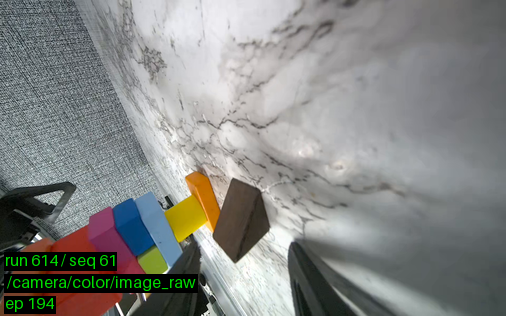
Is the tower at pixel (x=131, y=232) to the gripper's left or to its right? Relative to the gripper, the tower at pixel (x=131, y=232) is on the left.
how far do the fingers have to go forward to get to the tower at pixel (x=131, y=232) Only counting the approach direction, the tower at pixel (x=131, y=232) is forward of the fingertip plane by 1.2 inches.
